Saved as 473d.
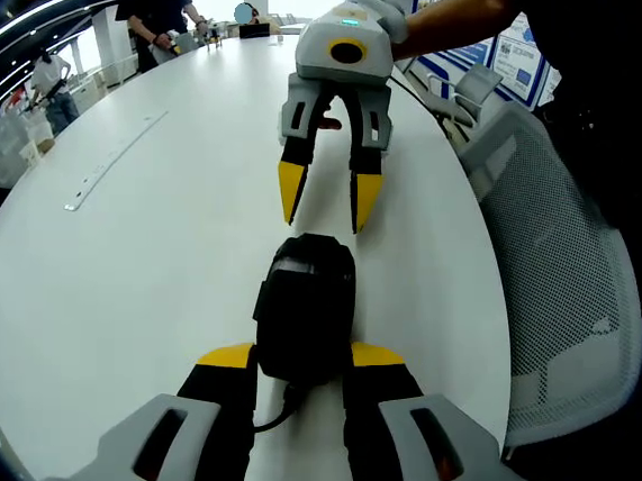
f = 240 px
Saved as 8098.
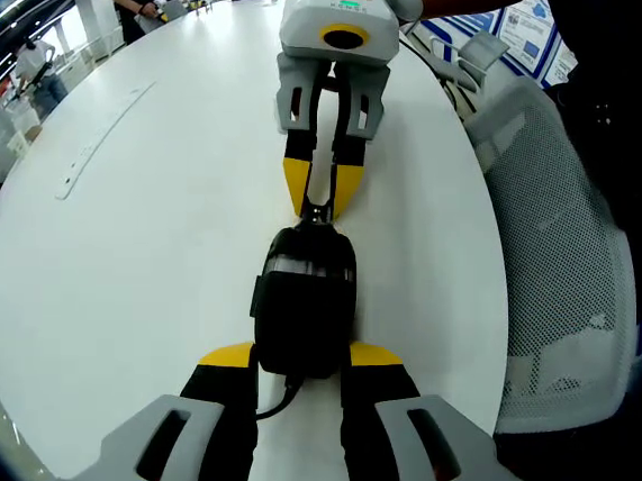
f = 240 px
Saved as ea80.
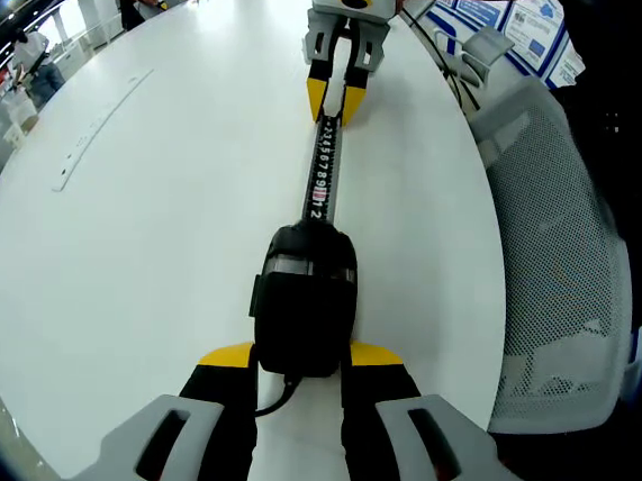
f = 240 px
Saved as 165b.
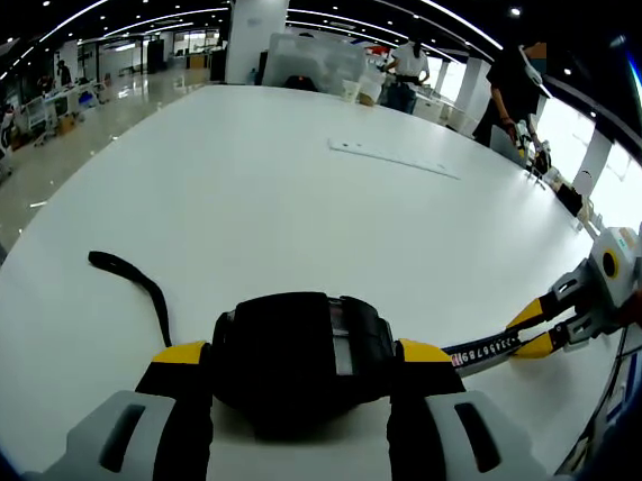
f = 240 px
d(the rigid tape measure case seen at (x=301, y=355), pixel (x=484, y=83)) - 6528 mm.
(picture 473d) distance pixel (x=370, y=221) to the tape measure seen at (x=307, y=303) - 168 mm.
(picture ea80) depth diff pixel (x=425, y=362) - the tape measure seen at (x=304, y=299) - 87 mm.
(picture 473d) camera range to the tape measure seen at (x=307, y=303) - 99 mm.
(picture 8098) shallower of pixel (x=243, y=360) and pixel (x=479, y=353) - Pixel (x=243, y=360).
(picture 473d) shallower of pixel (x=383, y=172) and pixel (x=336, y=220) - Pixel (x=336, y=220).
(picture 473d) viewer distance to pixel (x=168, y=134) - 331 mm.
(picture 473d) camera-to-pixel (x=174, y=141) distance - 316 mm.
